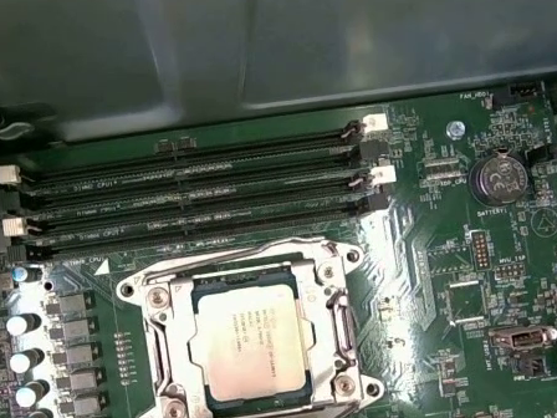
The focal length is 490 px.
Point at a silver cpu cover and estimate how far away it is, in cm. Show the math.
Location: (249, 326)
Opposite edges: (149, 356), (353, 323)
Apparent span = √((353 − 149)² + (356 − 323)²) = 207 px
True span ≈ 8.3 cm
Distance from the camera = focal length × true span ÷ apparent span = 490 × 8.3 ÷ 207 = 19.6 cm
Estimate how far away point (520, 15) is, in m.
0.151
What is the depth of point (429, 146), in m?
0.208
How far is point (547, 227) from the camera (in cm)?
20.8
